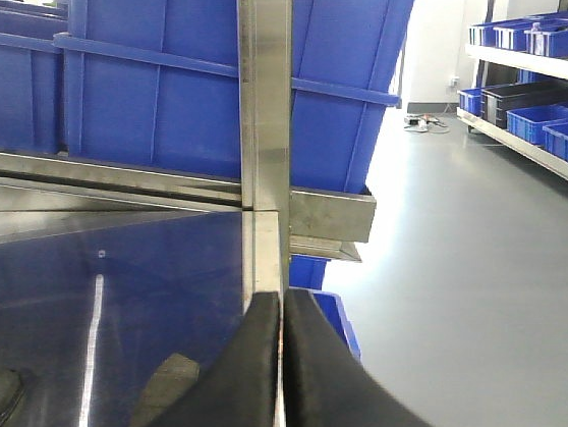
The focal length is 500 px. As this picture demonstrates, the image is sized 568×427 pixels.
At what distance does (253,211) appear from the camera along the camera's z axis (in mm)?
671

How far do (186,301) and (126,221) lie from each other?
8.20 inches

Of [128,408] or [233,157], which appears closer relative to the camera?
[128,408]

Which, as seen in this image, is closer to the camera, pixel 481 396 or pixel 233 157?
pixel 233 157

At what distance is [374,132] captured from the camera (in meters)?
0.732

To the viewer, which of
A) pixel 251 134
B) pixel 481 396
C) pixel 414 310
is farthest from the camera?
pixel 414 310

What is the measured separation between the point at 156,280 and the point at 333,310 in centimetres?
81.8

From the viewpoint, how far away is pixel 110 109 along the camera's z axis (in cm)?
70.6

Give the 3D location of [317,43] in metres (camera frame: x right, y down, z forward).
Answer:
(0.045, -0.231, 0.683)

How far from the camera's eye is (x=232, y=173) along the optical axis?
29.43 inches

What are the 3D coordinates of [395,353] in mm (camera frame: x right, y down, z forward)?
(370, 463, 1700)

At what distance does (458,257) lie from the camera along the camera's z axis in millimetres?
2351

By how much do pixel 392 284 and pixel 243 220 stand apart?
5.178 ft

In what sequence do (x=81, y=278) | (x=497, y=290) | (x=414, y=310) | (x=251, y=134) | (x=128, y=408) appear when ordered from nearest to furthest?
(x=128, y=408) < (x=81, y=278) < (x=251, y=134) < (x=414, y=310) < (x=497, y=290)

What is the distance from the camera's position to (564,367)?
5.424 feet

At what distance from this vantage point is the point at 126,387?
1.178 ft

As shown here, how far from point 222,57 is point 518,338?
1566mm

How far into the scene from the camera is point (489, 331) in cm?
182.5

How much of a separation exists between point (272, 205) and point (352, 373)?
58.9 cm

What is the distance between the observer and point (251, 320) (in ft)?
0.334

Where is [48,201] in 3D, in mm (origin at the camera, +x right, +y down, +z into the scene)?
(-305, -16, 659)

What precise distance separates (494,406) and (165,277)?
132.3 centimetres

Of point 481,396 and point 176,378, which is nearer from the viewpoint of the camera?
point 176,378
